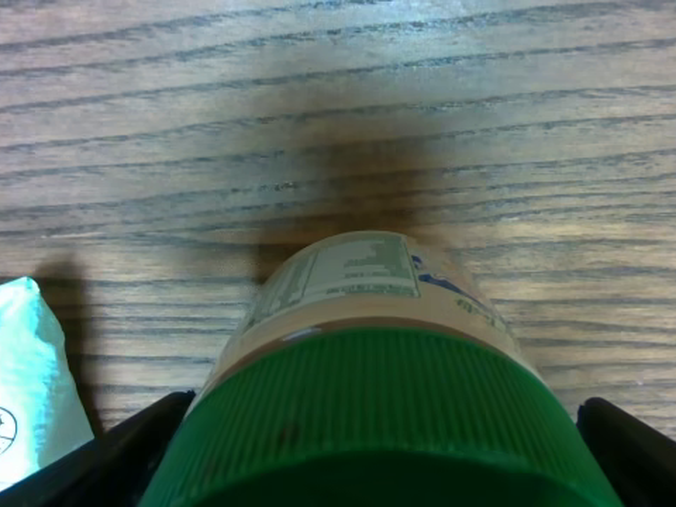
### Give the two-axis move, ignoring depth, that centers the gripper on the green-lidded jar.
Move 2 mm to the left and 30 mm up.

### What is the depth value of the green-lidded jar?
Looks like 57 mm.

